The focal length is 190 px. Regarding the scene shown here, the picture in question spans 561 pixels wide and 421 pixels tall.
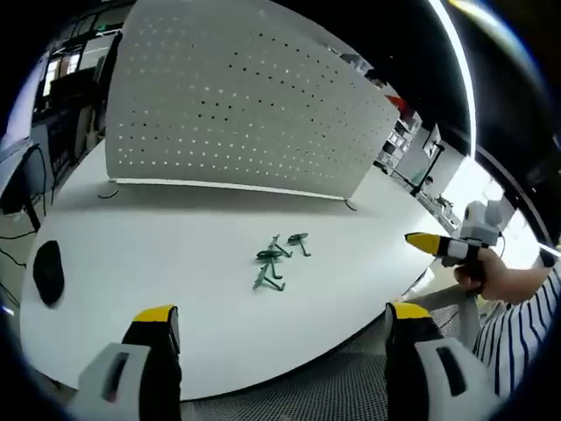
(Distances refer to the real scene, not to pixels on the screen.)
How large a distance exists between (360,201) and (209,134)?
0.596 m

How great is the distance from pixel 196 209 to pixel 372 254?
418mm

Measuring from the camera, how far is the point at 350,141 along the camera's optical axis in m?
0.448

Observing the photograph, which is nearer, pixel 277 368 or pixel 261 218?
pixel 277 368

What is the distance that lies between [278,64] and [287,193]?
1.061 feet

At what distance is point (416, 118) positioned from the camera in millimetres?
3202

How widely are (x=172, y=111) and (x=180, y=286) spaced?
0.936 ft

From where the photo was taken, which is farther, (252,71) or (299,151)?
(299,151)

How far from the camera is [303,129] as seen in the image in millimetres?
377

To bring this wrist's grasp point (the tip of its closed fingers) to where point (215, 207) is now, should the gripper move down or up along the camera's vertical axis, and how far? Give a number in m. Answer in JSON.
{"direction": "up", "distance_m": 0.072}

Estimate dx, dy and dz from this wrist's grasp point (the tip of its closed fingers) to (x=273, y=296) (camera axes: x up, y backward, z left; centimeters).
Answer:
(-5.9, -12.2, 0.9)

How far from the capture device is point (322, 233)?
1.347ft

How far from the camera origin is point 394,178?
190.5 centimetres

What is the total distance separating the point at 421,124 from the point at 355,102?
5.522 metres

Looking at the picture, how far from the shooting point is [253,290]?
0.242 metres

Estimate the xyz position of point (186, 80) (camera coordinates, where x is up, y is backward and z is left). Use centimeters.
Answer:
(23.3, -21.6, 16.1)

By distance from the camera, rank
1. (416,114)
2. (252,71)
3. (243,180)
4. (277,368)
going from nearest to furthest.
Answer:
1. (277,368)
2. (252,71)
3. (243,180)
4. (416,114)

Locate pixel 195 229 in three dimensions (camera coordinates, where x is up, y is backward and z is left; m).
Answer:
(-0.018, -0.284, 0.142)

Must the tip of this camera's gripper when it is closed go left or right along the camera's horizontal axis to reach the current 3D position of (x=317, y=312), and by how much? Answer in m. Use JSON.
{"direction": "right", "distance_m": 0.056}

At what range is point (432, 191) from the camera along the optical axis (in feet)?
11.986

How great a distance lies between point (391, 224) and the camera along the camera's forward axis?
653 millimetres

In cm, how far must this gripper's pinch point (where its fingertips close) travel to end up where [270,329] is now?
12.1

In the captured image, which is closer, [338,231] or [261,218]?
[261,218]

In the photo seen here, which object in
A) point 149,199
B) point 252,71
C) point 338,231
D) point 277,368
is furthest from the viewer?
point 338,231

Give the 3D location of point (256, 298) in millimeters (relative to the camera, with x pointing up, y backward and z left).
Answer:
(-108, -234, 34)

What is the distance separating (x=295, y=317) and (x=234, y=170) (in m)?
0.313

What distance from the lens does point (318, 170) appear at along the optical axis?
1.577 feet
